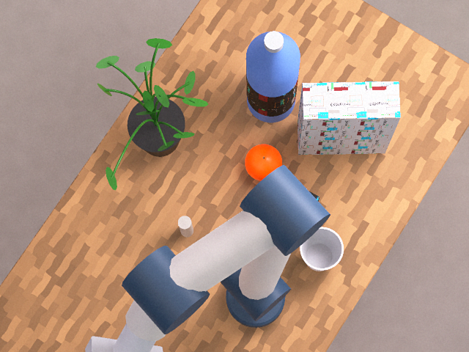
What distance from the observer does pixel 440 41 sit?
10.154 ft

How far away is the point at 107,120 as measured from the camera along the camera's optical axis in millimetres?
3060

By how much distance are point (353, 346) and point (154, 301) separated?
1.510m

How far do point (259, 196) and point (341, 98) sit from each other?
49.0 centimetres

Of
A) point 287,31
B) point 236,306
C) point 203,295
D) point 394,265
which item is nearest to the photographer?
point 203,295

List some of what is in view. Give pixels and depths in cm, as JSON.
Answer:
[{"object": "cylinder", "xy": [185, 226], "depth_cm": 200.3}, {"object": "box", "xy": [347, 117], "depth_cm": 188.3}]

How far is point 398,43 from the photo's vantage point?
7.064 ft

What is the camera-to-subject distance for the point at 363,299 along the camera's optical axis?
294.1 cm

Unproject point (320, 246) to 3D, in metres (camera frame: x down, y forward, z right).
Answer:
(0.124, 2.064, 0.151)

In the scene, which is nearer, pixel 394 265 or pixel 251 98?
pixel 251 98

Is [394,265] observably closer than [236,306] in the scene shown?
No

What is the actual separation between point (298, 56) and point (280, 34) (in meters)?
0.080

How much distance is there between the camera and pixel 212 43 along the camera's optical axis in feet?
7.083

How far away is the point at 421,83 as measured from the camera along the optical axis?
2.135 m

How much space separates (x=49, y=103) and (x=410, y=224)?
982mm

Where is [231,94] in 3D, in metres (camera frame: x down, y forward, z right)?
(-0.148, 2.136, -0.006)

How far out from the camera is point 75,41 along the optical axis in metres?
3.112

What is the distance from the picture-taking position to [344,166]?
2.101m
